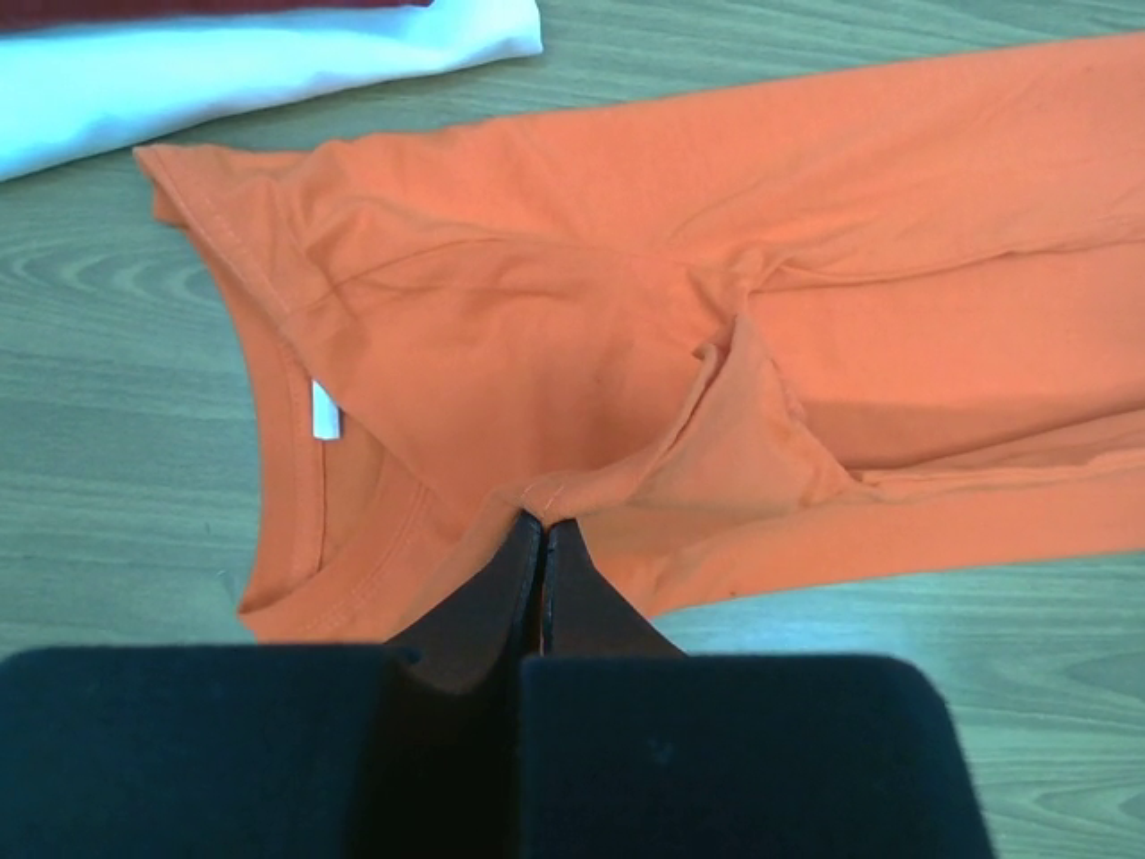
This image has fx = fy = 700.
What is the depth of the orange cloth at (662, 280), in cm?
31.6
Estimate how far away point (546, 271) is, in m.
0.313
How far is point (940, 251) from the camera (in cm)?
32.6
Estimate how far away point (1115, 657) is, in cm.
34.2
